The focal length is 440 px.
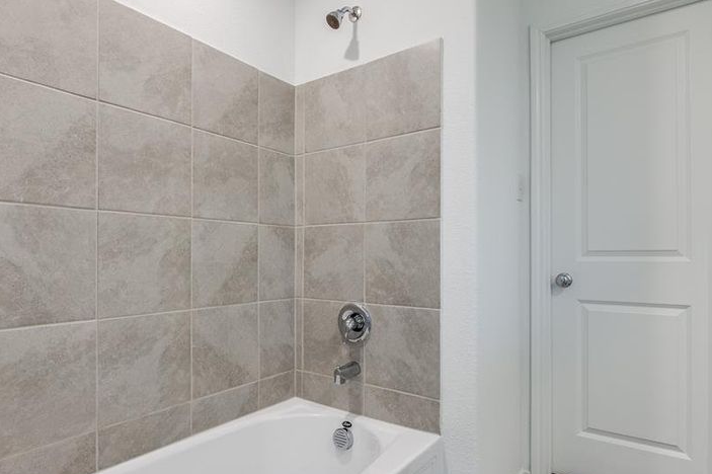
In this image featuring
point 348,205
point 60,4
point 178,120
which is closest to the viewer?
point 60,4

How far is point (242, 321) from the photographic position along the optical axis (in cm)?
168

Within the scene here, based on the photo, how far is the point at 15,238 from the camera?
1.07m

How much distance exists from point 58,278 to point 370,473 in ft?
3.46

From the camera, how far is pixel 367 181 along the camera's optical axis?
1.75m

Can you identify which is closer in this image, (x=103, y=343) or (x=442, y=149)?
(x=103, y=343)

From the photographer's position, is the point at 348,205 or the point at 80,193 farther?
the point at 348,205

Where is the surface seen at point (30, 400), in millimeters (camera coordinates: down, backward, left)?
(431, -1073, 857)

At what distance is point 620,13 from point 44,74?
2.13 meters

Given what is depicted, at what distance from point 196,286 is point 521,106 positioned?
1594mm

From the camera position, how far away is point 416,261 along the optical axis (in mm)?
1638

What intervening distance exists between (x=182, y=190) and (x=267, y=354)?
0.77 meters

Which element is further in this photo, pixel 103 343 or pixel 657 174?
pixel 657 174

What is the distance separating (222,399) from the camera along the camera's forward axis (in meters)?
1.59

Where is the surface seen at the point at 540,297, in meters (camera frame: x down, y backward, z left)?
(0.28, -2.03, -0.83)

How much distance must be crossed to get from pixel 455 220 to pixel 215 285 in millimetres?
902

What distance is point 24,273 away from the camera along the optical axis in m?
1.08

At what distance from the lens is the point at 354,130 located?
1.80m

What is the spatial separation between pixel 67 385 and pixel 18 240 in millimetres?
417

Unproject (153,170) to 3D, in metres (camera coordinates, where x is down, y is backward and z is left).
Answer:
(-0.21, -1.38, 0.66)

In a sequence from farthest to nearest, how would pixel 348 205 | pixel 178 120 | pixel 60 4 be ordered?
pixel 348 205 → pixel 178 120 → pixel 60 4

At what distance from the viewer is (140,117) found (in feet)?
4.44

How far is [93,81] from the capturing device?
48.8 inches
